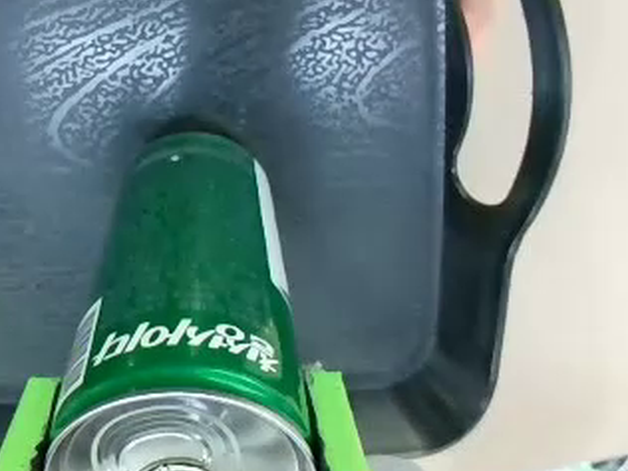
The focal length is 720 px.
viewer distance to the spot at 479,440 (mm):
575
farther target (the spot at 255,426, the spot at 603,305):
spot at 603,305
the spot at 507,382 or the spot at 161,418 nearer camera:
spot at 161,418
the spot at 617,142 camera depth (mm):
476
